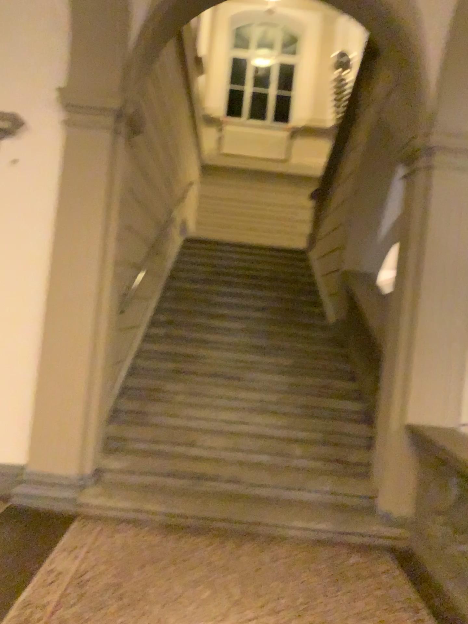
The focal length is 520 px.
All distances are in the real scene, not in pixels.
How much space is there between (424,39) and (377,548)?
360 cm

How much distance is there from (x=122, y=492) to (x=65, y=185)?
7.46ft

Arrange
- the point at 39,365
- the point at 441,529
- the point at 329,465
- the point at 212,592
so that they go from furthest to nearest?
1. the point at 329,465
2. the point at 39,365
3. the point at 441,529
4. the point at 212,592

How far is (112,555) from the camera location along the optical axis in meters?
3.17

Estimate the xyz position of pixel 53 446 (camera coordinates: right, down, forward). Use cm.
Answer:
(-129, 101, 377)

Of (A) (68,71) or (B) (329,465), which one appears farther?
(B) (329,465)

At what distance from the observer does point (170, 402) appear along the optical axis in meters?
4.93

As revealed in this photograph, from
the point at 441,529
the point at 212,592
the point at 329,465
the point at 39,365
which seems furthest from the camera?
the point at 329,465

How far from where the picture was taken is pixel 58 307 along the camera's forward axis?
148 inches

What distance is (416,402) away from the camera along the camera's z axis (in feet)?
12.5

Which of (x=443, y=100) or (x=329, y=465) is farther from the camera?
(x=329, y=465)

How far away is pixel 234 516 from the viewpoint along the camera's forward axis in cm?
372

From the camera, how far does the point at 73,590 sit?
2756mm

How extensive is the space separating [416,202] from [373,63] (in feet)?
4.43

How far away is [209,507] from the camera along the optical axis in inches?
148

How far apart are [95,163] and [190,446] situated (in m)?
2.37

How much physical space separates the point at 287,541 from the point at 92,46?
3728 millimetres

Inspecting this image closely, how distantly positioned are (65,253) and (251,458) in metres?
2.17

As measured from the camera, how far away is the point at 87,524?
3543 mm

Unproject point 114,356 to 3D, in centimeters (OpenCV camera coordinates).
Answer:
(-112, 48, 493)

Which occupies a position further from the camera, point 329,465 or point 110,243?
point 329,465

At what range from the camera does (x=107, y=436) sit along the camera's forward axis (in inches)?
173

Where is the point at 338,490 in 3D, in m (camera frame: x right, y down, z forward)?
(0.81, 1.42, 4.02)
